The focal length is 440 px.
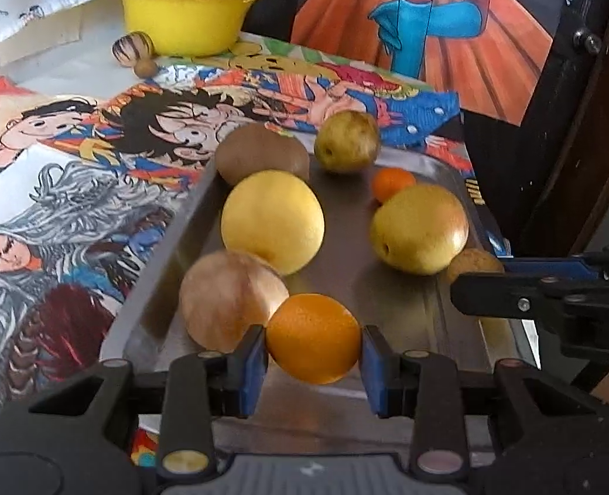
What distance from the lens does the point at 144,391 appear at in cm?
9.1

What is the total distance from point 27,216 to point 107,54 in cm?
40.0

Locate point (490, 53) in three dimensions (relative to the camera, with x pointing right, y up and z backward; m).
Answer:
(0.431, 0.447, -0.871)

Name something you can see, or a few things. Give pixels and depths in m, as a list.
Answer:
- tray (169, 258): 0.223 m
- striped fruit (231, 299): 0.178 m

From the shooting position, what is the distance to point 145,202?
27.6 centimetres

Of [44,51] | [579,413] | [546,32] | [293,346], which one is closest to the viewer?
[579,413]

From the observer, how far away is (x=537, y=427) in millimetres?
64

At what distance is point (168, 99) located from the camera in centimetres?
42.9

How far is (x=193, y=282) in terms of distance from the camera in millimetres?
187

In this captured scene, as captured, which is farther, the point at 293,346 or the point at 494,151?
the point at 494,151

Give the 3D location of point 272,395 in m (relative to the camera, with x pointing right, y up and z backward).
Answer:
(-0.014, -0.065, -0.182)

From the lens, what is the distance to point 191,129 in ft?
1.25

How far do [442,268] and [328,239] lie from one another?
76 mm

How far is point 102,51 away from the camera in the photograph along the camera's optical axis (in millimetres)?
537

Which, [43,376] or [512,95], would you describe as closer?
[43,376]

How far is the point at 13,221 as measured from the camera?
0.748ft

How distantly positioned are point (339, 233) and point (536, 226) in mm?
980

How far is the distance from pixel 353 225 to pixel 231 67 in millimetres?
390
